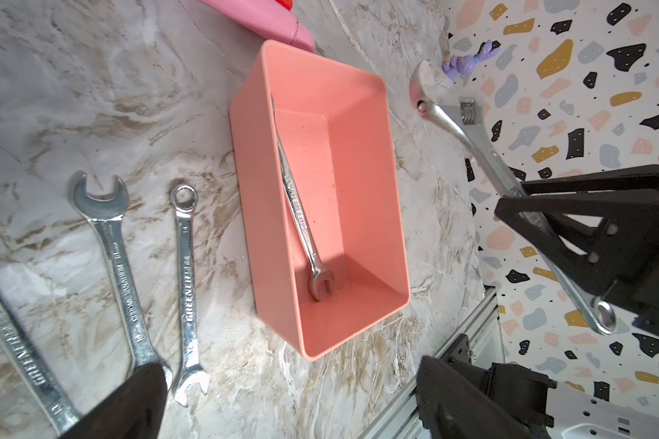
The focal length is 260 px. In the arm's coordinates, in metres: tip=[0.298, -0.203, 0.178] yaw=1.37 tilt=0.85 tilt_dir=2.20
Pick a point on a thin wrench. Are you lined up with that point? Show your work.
Thin wrench: pixel (191, 374)
Going straight down, the gripper lands at: (175, 306)
Gap right in the image ≈ 0.015 m
Gap up in the image ≈ -0.054 m
Image right, in the arm's axes = (cos(yaw), sin(yaw)) = (cos(1.37), sin(1.37)) = (0.199, 0.980)
Image up, in the arm's axes = (-sin(yaw), cos(yaw)) = (-0.980, 0.199)
Move = gap right * image right + gap up * image up = 0.015 * (0.199, 0.980) + (-0.054) * (-0.980, 0.199) = (0.056, 0.004) m
Goal = tip + move = (0.298, -0.203) + (0.056, 0.004) = (0.354, -0.199) m
Length of the move = sqrt(0.056^2 + 0.004^2) = 0.056 m
Lined up (within 0.02 m)? 0.056 >= 0.02, so no
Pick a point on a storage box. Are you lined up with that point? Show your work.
Storage box: pixel (332, 123)
Going straight down, the gripper lands at: (175, 306)
Gap right in the image ≈ 0.171 m
Gap up in the image ≈ 0.197 m
Image right, in the arm's axes = (cos(yaw), sin(yaw)) = (cos(1.37), sin(1.37)) = (0.199, 0.980)
Image up, in the arm's axes = (-sin(yaw), cos(yaw)) = (-0.980, 0.199)
Move = gap right * image right + gap up * image up = 0.171 * (0.199, 0.980) + 0.197 * (-0.980, 0.199) = (-0.159, 0.207) m
Goal = tip + move = (0.298, -0.203) + (-0.159, 0.207) = (0.139, 0.004) m
Length of the move = sqrt((-0.159)^2 + 0.207^2) = 0.261 m
Lined up (within 0.02 m)? 0.261 >= 0.02, so no
